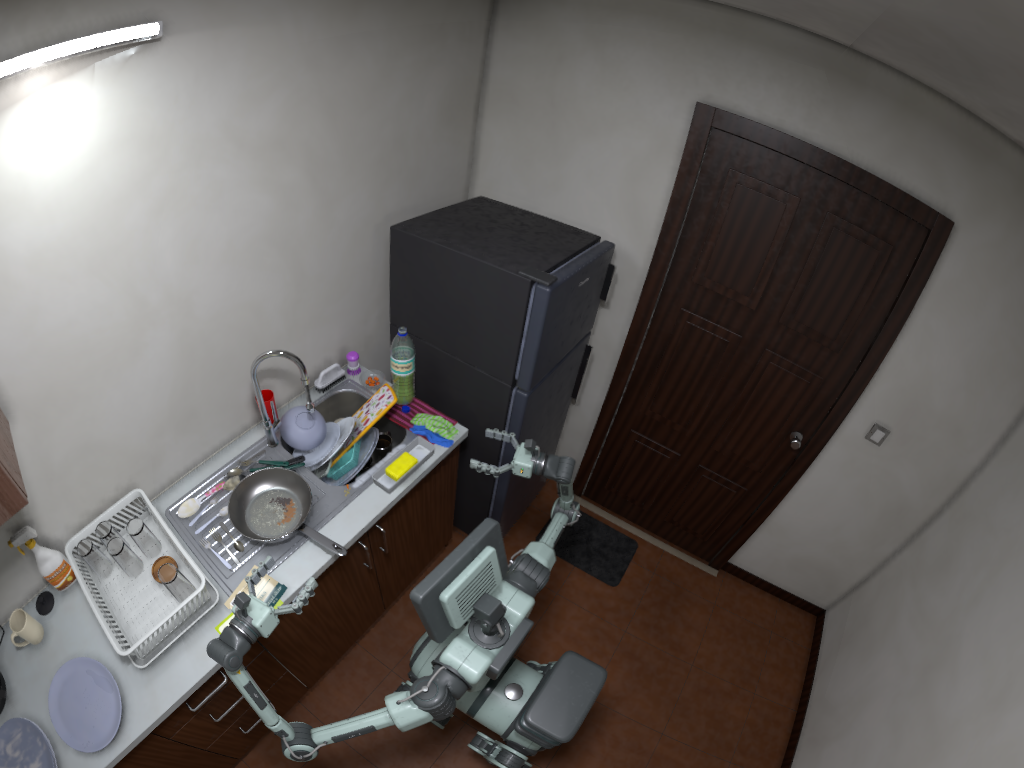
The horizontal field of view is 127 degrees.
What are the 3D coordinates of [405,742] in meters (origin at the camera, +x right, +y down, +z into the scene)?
(-0.429, 1.444, 1.439)

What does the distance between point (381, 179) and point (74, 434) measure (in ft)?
4.255

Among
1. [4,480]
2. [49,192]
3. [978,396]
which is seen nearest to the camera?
[4,480]

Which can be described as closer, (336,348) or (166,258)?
(166,258)

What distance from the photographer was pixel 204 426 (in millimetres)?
1278

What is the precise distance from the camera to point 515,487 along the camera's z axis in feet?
6.462

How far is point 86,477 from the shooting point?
908 millimetres

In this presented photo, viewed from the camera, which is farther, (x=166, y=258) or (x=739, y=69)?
(x=739, y=69)

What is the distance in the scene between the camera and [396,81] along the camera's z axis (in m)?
1.303

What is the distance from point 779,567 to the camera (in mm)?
2050

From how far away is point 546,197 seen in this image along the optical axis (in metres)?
1.801

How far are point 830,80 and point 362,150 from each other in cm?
156.5

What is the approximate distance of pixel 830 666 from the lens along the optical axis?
160.6cm

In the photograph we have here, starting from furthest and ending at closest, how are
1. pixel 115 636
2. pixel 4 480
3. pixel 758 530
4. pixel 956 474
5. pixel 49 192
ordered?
pixel 758 530
pixel 956 474
pixel 115 636
pixel 49 192
pixel 4 480

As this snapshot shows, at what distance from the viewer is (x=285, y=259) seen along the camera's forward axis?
1308 millimetres

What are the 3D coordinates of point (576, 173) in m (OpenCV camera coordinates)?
(0.253, -0.826, 1.677)

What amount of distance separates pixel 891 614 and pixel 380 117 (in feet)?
9.400

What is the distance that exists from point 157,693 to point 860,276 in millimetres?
2445

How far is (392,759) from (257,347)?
1652mm

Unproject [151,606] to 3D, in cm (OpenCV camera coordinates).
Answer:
(-100.3, 61.9, 90.6)

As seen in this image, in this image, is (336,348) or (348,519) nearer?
(348,519)

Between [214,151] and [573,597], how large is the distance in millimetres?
2275

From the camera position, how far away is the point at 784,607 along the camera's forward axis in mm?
2088
